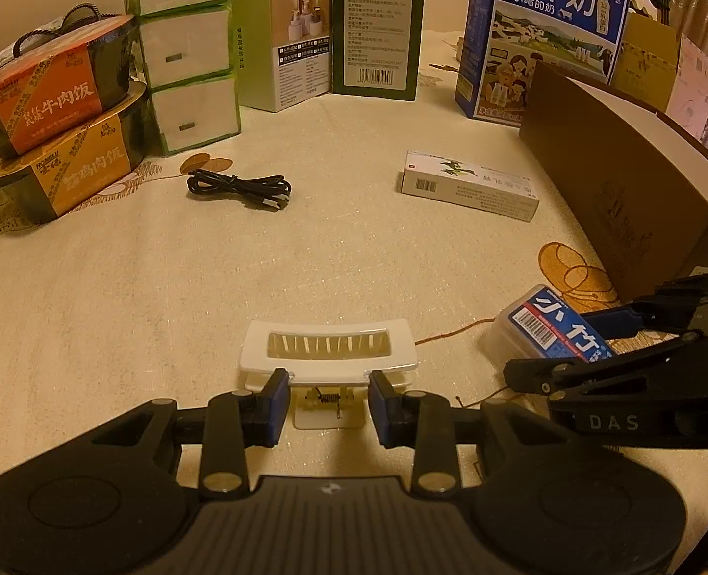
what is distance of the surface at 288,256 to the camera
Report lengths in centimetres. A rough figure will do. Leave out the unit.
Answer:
26
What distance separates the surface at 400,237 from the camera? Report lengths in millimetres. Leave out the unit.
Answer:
278
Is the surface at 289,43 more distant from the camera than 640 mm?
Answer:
no
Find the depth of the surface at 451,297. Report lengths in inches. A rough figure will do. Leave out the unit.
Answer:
9
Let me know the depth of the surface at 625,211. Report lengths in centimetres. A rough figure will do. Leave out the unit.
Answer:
24
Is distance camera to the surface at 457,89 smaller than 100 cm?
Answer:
yes
